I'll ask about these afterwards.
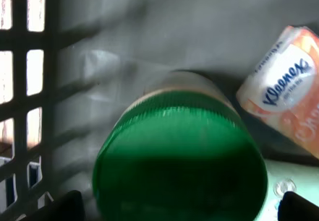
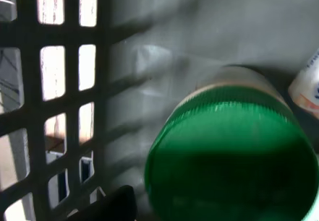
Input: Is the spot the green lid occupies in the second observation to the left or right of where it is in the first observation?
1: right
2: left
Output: 1
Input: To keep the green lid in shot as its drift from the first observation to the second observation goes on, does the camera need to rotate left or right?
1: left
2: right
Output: 2
